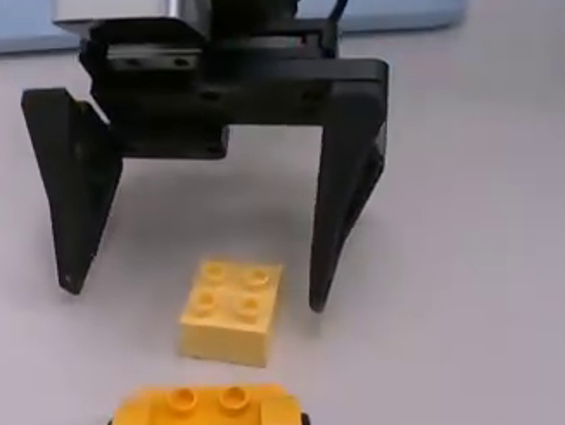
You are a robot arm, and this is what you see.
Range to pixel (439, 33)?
0.486 m
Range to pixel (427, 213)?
0.321 m
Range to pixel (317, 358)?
0.251 m
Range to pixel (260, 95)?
0.254 m
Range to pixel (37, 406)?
0.230 m
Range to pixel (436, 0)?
0.508 m
